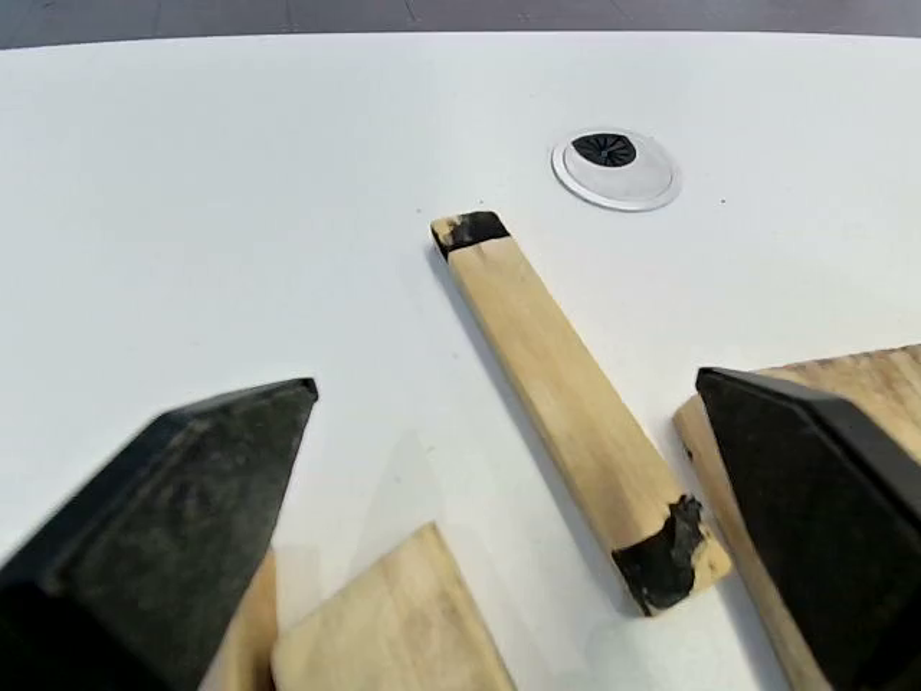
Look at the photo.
[request] How far apart are the board at [881, 380] and the plank at [625, 488] in real space, point to point? [inches]
[reply] ~3.8 in.
